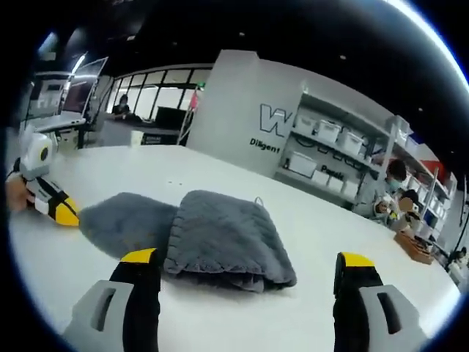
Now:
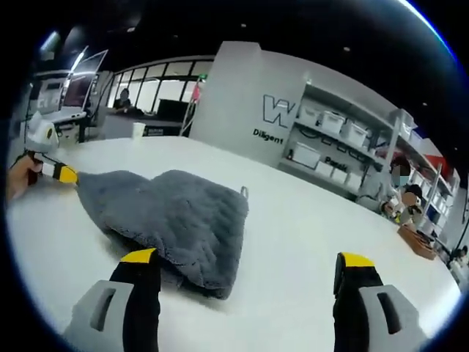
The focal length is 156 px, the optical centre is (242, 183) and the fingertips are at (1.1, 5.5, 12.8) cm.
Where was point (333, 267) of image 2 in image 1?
[332, 269]
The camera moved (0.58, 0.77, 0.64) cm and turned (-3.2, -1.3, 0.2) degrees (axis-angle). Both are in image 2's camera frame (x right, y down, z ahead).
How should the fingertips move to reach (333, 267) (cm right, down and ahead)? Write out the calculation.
Same point in image 1: (332, 269)
Lens distortion: too large to triangulate
Estimated depth ≈ 22.9 cm
Right of the camera ≈ 17.3 cm
Down from the camera ≈ 16.2 cm
Offset = (right, down, depth) - fingertips = (17.3, 16.2, 22.9) - (1.1, 5.5, 12.8) = (16.2, 10.7, 10.1) cm
Between the fingers? no
